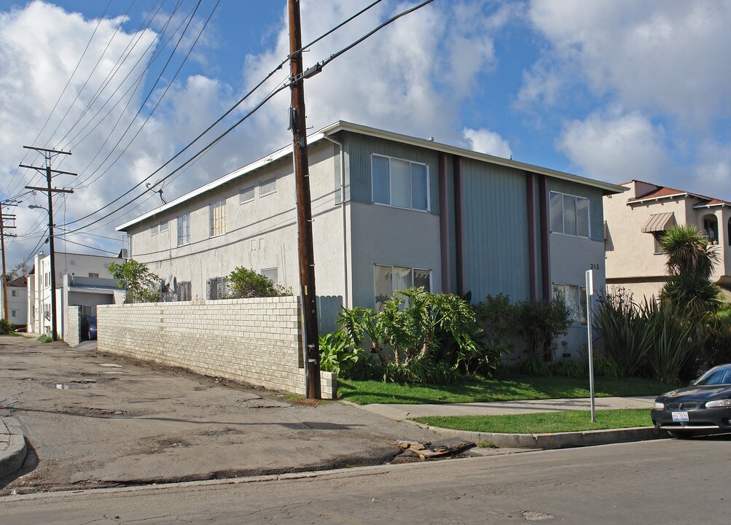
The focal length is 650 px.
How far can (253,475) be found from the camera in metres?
8.27

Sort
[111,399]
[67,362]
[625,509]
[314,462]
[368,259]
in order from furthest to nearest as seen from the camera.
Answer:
[67,362], [368,259], [111,399], [314,462], [625,509]

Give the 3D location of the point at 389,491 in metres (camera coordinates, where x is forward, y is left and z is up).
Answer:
(7.25, -0.27, -2.54)

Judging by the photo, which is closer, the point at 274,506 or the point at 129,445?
the point at 274,506

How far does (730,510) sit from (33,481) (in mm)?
7391

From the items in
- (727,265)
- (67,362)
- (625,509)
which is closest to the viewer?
(625,509)

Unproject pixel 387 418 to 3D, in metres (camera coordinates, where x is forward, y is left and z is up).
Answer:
(12.20, -0.41, -2.92)

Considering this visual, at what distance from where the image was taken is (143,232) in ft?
98.3

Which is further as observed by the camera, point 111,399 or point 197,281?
point 197,281

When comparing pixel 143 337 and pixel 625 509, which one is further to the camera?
pixel 143 337

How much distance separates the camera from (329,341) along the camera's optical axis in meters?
15.8

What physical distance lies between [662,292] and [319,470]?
19052 millimetres

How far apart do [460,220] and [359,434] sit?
9904 mm

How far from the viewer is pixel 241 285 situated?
762 inches

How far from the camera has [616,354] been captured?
20984 mm

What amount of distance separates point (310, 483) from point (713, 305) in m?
20.5

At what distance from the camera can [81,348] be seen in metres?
30.2

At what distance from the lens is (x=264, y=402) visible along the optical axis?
13594mm

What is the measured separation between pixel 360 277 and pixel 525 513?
434 inches

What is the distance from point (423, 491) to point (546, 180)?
1670cm

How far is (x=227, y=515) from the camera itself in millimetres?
6113

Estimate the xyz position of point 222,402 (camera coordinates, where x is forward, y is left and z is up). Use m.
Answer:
(13.62, 2.98, -2.91)

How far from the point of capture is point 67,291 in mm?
39281
